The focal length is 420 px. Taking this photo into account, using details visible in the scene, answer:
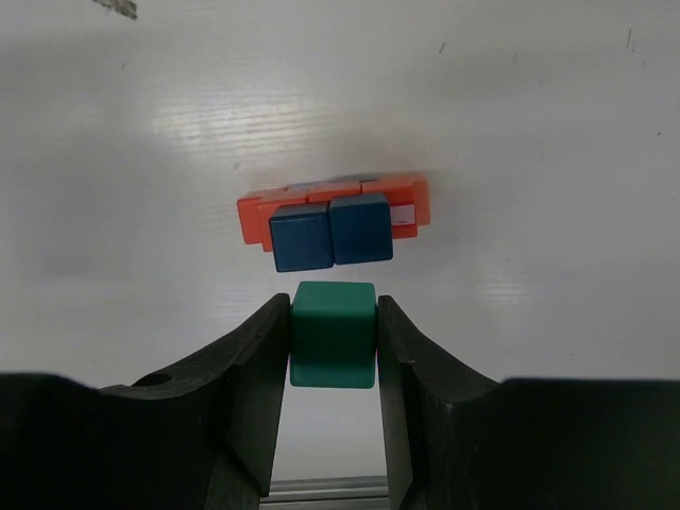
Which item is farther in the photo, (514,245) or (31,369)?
(31,369)

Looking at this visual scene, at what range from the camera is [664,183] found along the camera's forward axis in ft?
0.930

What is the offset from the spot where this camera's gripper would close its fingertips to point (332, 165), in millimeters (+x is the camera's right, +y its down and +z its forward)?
(-6, -78, 134)

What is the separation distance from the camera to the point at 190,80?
26.7 cm

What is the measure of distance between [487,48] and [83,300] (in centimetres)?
33.9

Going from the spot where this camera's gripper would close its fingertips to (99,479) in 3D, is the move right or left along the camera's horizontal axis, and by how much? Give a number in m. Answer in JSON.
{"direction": "left", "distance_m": 0.020}

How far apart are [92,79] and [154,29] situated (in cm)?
5.3

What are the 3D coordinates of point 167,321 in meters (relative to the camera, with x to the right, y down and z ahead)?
(-0.141, 0.054, 0.321)

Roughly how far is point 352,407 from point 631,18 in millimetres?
334

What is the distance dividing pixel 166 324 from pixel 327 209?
18.8 cm

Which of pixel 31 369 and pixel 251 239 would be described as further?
pixel 31 369

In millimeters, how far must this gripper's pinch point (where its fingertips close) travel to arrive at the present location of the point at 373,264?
158

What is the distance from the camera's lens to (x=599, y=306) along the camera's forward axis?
0.313 m

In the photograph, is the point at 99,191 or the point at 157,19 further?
the point at 99,191

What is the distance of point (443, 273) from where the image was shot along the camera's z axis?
0.307m

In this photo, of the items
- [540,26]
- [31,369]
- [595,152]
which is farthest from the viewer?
[31,369]

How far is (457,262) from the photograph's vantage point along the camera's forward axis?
304mm

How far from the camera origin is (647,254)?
30.0 cm

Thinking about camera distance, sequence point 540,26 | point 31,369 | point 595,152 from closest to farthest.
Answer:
point 540,26 → point 595,152 → point 31,369

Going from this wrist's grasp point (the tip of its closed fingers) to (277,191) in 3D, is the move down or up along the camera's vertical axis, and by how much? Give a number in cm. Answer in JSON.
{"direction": "up", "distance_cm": 5.8}

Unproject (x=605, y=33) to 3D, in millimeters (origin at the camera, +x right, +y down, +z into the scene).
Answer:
(159, -136, 256)

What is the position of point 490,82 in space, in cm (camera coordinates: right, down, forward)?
(9.0, -10.9, 26.6)

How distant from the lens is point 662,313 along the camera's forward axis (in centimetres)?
31.4

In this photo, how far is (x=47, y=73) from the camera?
0.876 feet

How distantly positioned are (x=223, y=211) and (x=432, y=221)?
148 millimetres

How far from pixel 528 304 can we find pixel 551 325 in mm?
27

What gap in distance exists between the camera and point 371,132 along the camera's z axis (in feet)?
0.907
